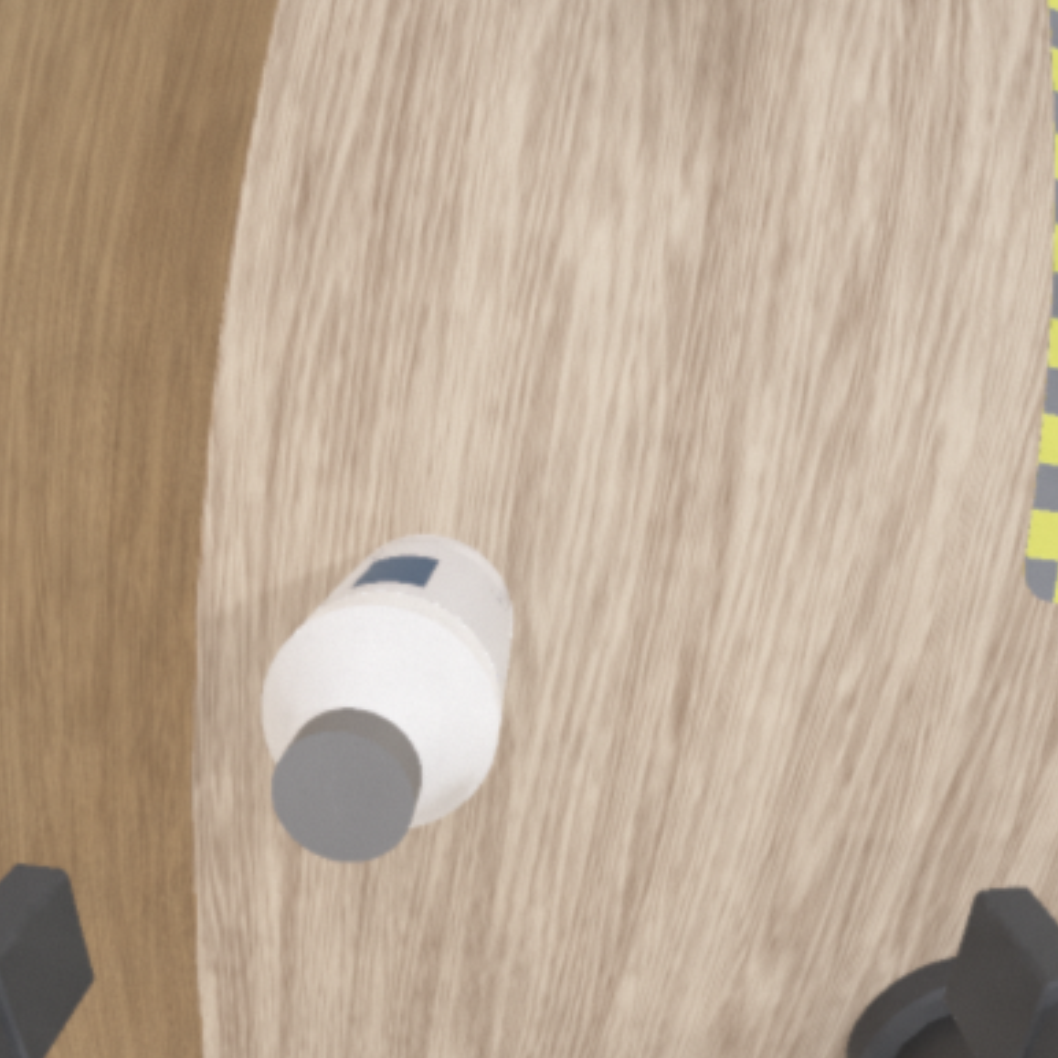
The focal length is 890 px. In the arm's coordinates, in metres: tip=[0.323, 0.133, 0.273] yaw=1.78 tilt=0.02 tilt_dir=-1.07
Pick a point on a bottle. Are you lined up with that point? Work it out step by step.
Bottle: at (387, 697)
Going straight down, the gripper lands at: (539, 559)
Gap right in the picture ≈ -0.031 m
Gap up in the picture ≈ -0.008 m
Picture right, in the arm's axes = (cos(yaw), sin(yaw)) = (cos(1.78), sin(1.78)) = (-0.208, 0.978)
Picture up, in the arm's axes = (-sin(yaw), cos(yaw)) = (-0.978, -0.208)
Move = gap right × picture right + gap up × picture up = -0.031 × (-0.208, 0.978) + (-0.008) × (-0.978, -0.208) = (0.014, -0.029) m
New position = tip + move = (0.323, 0.133) + (0.014, -0.029) = (0.337, 0.104) m
Distance to move = √(0.014² + (-0.029)²) = 0.032 m
Lined up (within 0.02 m)? 0.032 ≥ 0.02, so no
